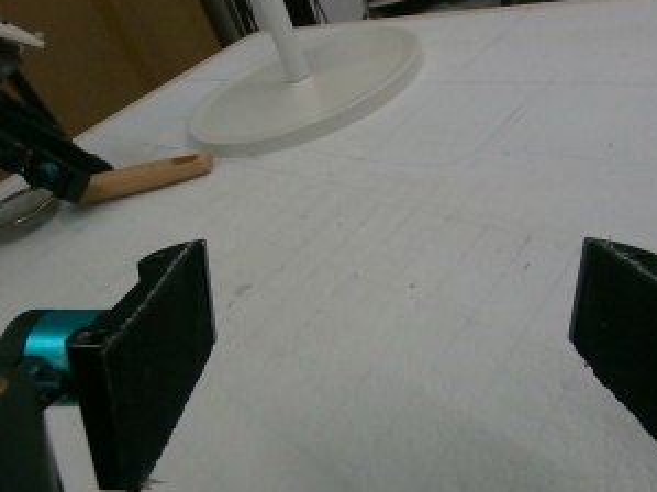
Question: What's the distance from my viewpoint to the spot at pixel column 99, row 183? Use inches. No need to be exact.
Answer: The spot at pixel column 99, row 183 sits about 14 in away.

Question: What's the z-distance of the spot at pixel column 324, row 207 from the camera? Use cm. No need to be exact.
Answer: Roughly 26 cm from the viewpoint.

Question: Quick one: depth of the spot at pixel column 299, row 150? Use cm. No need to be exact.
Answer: About 33 cm.

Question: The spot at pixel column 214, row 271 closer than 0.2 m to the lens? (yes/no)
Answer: No.

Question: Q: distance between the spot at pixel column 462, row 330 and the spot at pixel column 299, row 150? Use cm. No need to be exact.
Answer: Approximately 20 cm.

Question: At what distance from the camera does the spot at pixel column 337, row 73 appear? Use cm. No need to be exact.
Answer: I'd estimate 39 cm.

